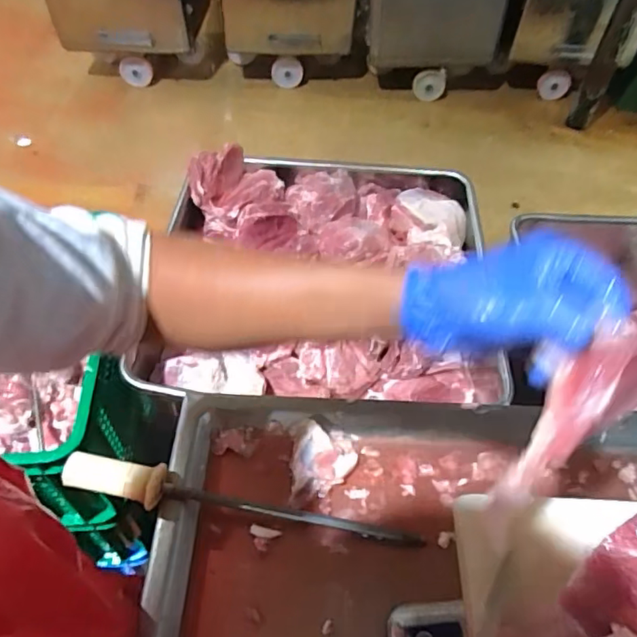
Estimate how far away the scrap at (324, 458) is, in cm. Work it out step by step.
Edges: (311, 419), (311, 501)
Physical size ≈ 10.0 cm
Size in pixels = 501 - 419 = 82 px
Focal length ≈ 540 px
Depth = focal length * physical size / size in pixels = 540 * 10.0 / 82 = 65.9 cm
